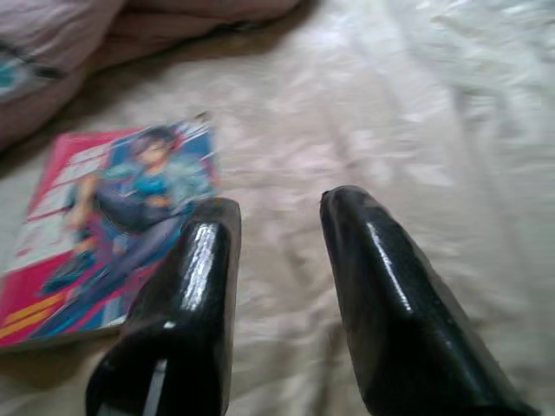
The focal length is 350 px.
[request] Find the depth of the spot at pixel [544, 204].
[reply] 278 mm
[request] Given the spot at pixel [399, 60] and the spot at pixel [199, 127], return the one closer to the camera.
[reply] the spot at pixel [199, 127]
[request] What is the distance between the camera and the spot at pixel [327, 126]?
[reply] 353 mm
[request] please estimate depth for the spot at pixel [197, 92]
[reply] 398 mm
